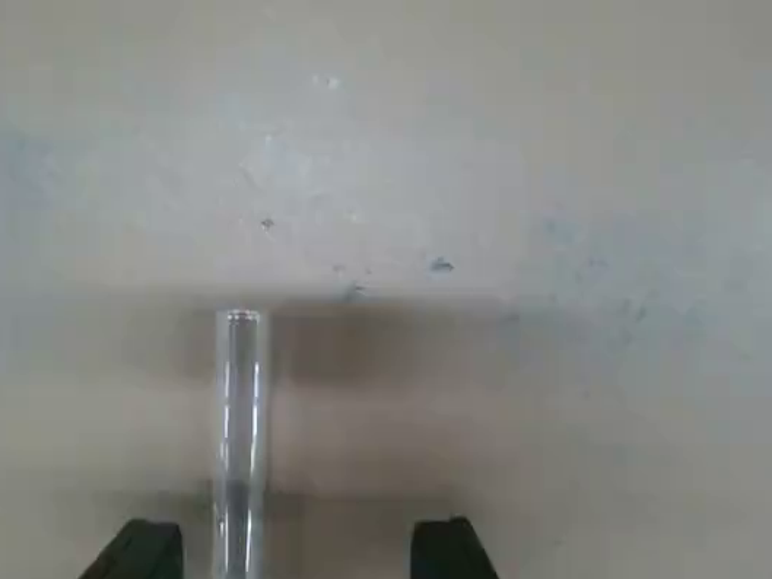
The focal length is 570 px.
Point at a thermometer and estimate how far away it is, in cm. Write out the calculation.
Pixel: (237, 495)
Edges: (213, 504), (263, 505)
Span in pixels = sqrt((263 - 213)^2 + (505 - 504)^2) = 50 px
Real span ≈ 1.8 cm
Distance = focal length * real span / span in pixels = 570 * 1.8 / 50 = 20.5 cm
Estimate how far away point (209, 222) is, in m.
0.192
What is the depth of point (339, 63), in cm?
18.5
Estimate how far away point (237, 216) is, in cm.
19.2
